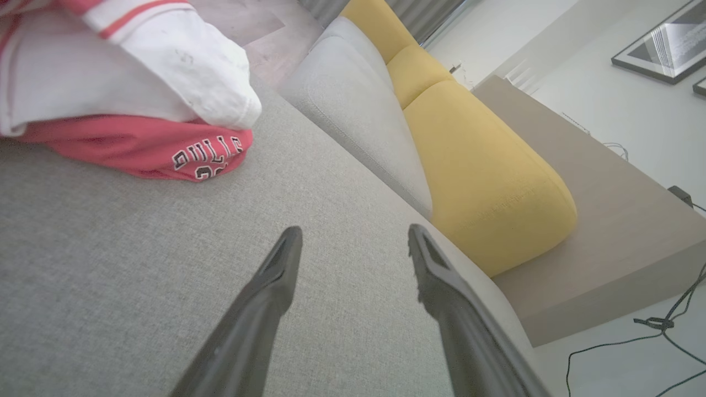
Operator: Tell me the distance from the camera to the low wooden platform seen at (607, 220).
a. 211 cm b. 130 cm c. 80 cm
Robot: c
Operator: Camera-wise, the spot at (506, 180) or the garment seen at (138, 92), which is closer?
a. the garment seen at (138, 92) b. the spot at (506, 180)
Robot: a
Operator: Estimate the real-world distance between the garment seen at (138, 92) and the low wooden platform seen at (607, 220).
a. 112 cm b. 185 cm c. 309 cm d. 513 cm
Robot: a
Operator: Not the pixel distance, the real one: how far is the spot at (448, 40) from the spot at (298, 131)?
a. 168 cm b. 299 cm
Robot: b
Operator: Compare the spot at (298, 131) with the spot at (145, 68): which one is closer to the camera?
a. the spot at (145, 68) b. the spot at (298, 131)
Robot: a
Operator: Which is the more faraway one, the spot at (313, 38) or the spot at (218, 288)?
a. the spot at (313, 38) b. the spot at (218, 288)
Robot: a
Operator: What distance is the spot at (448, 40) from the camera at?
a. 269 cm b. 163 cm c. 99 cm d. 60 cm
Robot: a
